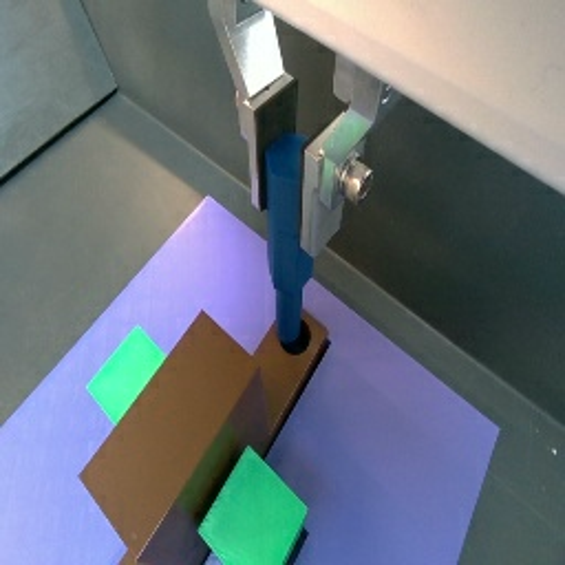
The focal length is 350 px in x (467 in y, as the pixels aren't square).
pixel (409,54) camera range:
7 cm
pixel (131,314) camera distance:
23 cm
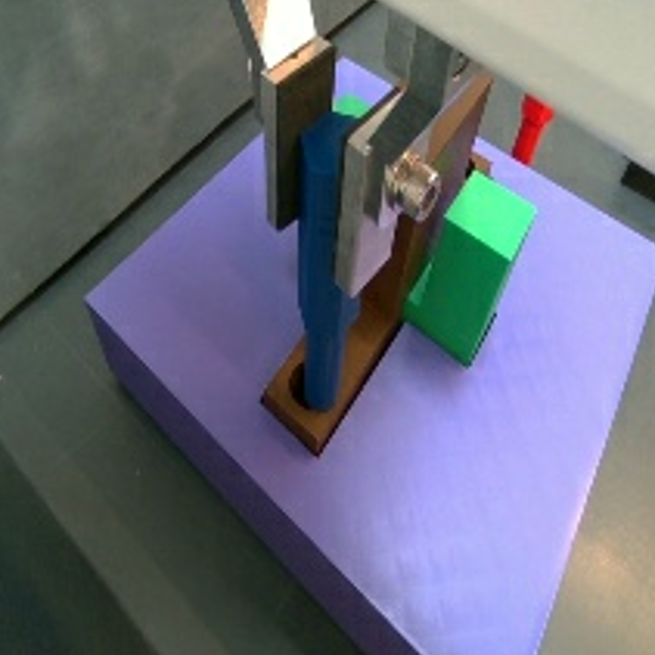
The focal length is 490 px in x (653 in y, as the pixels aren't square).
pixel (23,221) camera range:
29 cm
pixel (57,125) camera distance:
31 cm
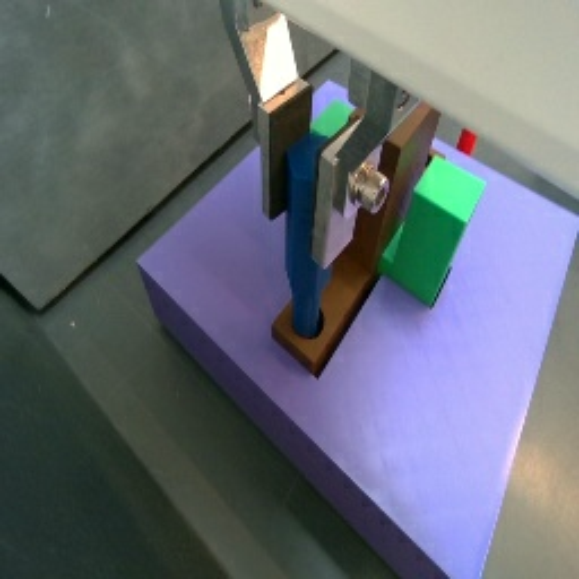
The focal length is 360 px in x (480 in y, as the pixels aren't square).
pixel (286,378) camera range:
20 cm
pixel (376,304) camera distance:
22 cm
